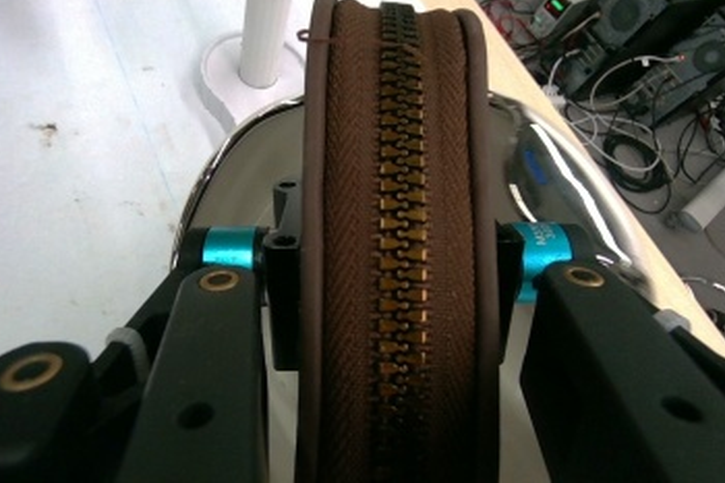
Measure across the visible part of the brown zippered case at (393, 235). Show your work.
Physical size ≈ 3.3 cm
Edge pixels: (303, 235), (494, 235)
Size in the image = 494 - 303 = 191 px
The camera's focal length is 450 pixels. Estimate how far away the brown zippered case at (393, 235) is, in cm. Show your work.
Depth = focal length * physical size / size in the image = 450 * 3.3 / 191 = 7.8 cm
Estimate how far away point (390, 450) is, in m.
0.072
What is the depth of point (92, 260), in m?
0.185
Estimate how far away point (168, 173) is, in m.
0.210
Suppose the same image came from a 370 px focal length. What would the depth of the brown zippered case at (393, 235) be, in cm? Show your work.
Depth = focal length * physical size / size in the image = 370 * 3.3 / 191 = 6.4 cm
